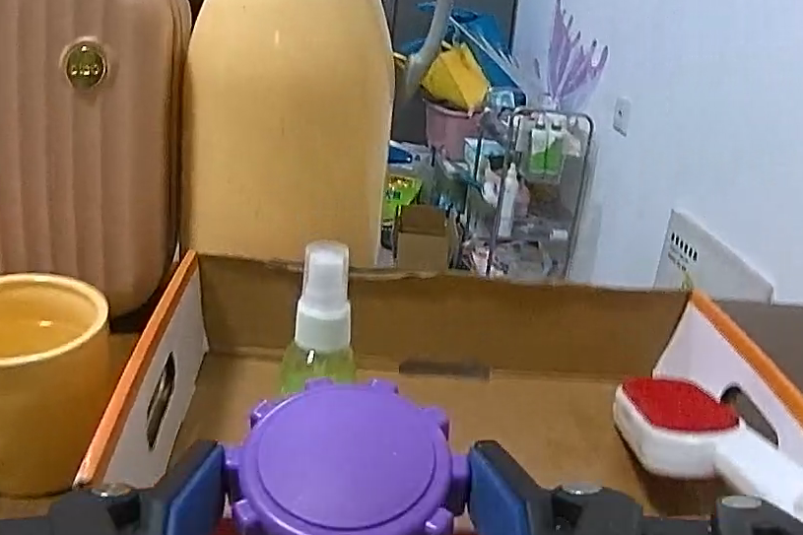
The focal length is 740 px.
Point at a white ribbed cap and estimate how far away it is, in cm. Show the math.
Location: (327, 262)
Edge pixels: (322, 241), (322, 352)
Size in pixels = 352 - 241 = 111 px
True size ≈ 4.4 cm
Depth = focal length · true size / size in pixels = 740 · 4.4 / 111 = 29.3 cm
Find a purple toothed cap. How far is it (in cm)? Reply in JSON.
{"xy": [349, 484], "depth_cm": 13.8}
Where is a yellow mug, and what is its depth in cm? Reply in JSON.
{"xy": [15, 365], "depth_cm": 29.1}
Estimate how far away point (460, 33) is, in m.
2.558
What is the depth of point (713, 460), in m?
0.299
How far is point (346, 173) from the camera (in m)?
0.459
